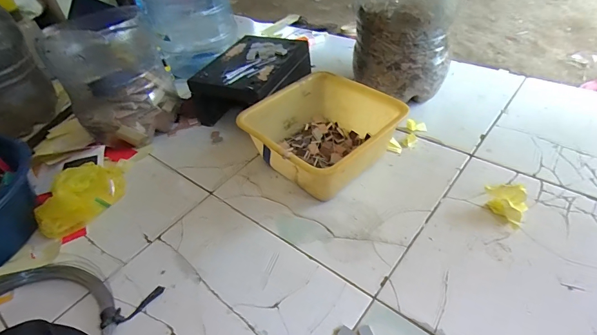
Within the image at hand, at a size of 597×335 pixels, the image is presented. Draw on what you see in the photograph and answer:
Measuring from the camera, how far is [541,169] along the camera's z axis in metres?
0.719

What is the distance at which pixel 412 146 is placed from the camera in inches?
31.42

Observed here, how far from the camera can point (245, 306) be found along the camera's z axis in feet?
1.896

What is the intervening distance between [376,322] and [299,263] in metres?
0.155

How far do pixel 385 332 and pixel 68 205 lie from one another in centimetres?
61.0

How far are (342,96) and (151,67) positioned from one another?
442mm

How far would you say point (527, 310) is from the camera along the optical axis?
1.729 feet

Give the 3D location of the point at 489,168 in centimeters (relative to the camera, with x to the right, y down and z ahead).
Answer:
(38.6, 0.2, 73.4)

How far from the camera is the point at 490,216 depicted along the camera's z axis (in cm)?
65.2

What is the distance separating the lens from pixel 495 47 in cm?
125.9

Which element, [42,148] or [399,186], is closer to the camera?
[399,186]

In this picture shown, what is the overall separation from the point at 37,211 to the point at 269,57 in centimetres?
59.1

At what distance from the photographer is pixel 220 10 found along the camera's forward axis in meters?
1.042

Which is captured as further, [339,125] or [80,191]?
[339,125]

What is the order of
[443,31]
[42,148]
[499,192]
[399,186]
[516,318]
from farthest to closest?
[42,148] → [443,31] → [399,186] → [499,192] → [516,318]

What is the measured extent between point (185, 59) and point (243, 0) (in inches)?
35.97

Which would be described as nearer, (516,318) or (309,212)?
(516,318)

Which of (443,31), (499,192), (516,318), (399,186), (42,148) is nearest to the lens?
(516,318)

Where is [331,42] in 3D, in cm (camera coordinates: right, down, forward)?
(11.2, -42.2, 122.1)

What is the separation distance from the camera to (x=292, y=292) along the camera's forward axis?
587mm

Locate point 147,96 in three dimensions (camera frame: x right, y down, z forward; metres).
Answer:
(-0.339, -0.160, 0.813)

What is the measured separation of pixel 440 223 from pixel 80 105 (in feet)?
2.577

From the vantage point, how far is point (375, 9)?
77.3 cm
